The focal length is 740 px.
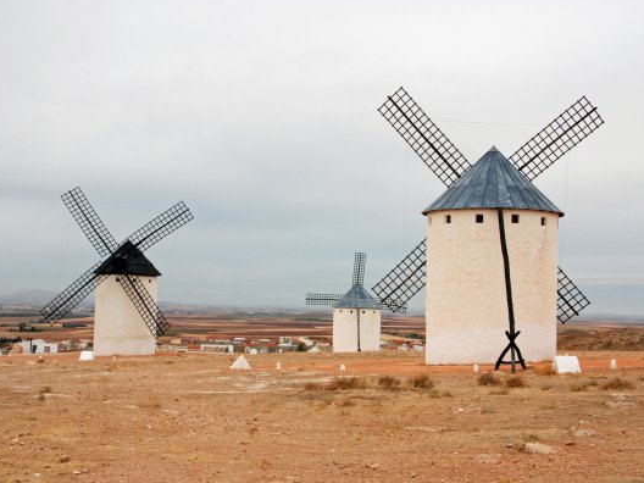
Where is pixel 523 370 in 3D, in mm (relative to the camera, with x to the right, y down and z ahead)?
(6411, 4087, 23298)

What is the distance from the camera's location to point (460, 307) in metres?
25.7

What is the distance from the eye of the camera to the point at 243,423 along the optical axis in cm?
1476

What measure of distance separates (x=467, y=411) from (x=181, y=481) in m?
7.05

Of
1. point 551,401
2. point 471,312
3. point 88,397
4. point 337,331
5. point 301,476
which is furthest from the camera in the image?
point 337,331

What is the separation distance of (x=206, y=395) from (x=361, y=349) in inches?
1229

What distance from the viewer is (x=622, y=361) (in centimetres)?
2625

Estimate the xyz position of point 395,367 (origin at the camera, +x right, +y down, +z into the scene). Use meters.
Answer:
(2.69, 4.60, 26.82)

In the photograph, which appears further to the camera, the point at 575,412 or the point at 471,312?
the point at 471,312

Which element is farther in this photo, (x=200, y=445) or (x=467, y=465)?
(x=200, y=445)

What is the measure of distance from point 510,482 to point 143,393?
13098 millimetres

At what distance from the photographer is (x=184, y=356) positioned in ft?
135

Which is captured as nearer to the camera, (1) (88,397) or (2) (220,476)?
(2) (220,476)

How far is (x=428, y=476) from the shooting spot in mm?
9880

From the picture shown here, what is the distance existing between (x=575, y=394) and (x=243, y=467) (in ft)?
29.6

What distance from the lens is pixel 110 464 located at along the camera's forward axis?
36.0ft

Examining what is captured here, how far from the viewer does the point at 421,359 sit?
1275 inches

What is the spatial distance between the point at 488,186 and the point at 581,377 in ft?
28.7

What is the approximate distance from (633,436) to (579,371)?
997 cm

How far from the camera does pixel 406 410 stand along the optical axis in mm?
15592

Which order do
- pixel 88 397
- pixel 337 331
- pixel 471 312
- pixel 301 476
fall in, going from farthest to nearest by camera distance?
pixel 337 331, pixel 471 312, pixel 88 397, pixel 301 476

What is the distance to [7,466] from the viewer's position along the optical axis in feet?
35.2

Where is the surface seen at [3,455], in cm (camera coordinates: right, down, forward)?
(-491, 330, 1146)
